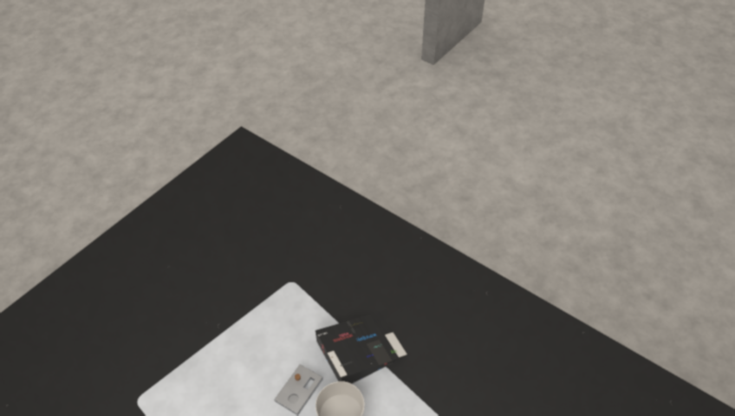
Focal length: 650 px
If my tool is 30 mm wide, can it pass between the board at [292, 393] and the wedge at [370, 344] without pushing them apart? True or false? False
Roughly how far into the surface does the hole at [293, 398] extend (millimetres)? 6
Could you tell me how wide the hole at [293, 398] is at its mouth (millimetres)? 17
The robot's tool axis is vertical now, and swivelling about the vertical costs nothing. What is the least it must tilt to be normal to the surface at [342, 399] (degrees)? 1
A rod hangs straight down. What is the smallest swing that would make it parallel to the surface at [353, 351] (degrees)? 72
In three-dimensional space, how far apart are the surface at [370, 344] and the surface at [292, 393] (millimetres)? 158
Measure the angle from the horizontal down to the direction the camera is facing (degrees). 50
